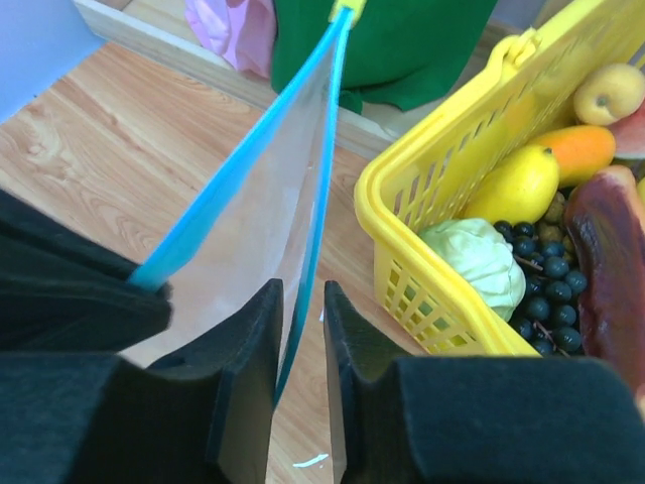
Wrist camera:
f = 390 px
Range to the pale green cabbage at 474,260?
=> 29.0 centimetres.
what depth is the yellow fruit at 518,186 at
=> 36.3 centimetres.
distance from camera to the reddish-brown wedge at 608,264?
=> 32.2 centimetres.
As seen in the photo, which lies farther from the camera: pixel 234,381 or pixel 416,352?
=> Pixel 416,352.
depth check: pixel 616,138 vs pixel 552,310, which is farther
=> Pixel 616,138.
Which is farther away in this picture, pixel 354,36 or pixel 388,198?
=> Pixel 354,36.
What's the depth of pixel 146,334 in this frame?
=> 13.3 centimetres.
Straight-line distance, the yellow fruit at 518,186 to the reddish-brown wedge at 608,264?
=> 9.8 centimetres.
